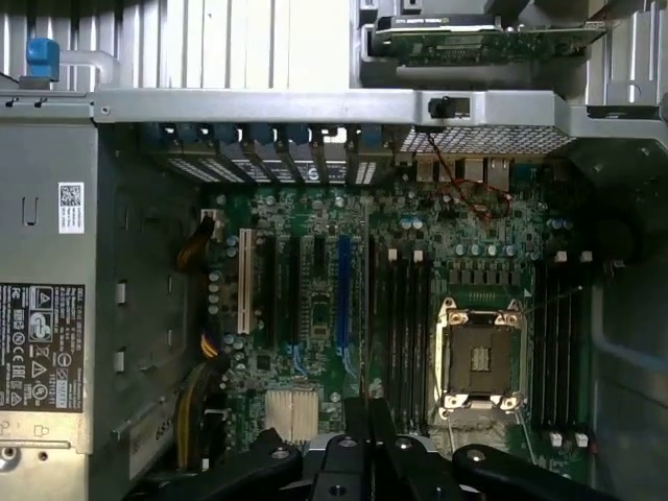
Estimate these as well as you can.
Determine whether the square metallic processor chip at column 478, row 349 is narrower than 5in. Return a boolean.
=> true
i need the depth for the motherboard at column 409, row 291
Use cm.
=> The range from the camera to the motherboard at column 409, row 291 is 34.4cm.
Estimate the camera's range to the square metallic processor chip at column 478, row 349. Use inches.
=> The square metallic processor chip at column 478, row 349 is at a depth of 13.6in.
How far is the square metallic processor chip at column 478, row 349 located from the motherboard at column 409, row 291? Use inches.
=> The straight-line distance between the square metallic processor chip at column 478, row 349 and the motherboard at column 409, row 291 is 3.0in.
